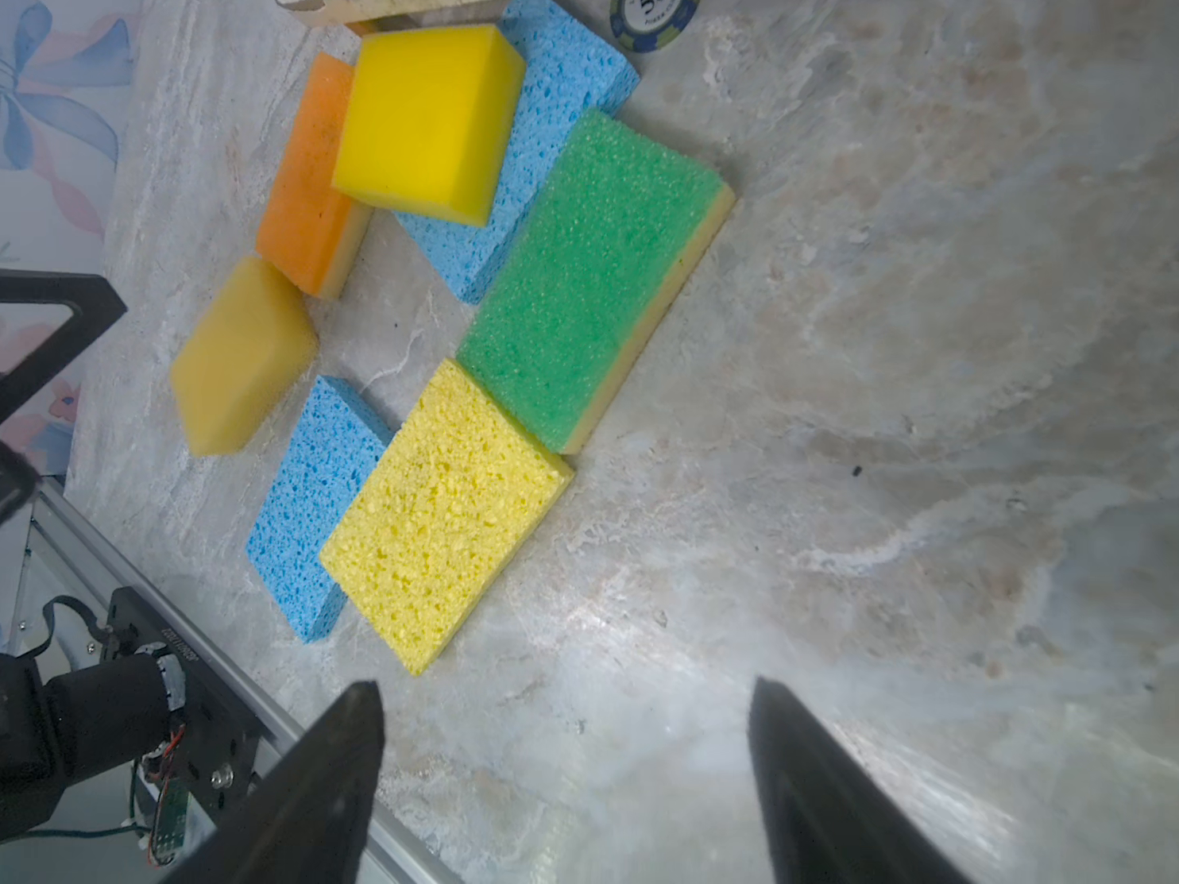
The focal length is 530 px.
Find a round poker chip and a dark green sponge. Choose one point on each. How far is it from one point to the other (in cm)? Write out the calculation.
Round poker chip: at (655, 1), depth ≈ 22.2 cm
Dark green sponge: at (629, 210), depth ≈ 20.5 cm
Difference in the image plane ≈ 8.9 cm
Depth difference = 22.2 - 20.5 = 1.7 cm
Straight-line distance = sqrt(difference in the image plane^2 + depth difference^2) = sqrt(8.9^2 + 1.7^2) = 9.1 cm
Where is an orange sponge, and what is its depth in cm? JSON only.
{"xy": [311, 230], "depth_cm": 30.2}
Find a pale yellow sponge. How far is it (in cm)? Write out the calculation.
Pixel: (465, 484)
Edge pixels: (373, 472), (501, 569)
Apparent span = sqrt((501 - 373)^2 + (569 - 472)^2) = 161 px
Physical span ≈ 7.6 cm
Depth = focal length * physical span / apparent span = 530 * 7.6 / 161 = 25.0 cm
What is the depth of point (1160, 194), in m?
0.148
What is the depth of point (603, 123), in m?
0.214
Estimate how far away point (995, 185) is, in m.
0.166
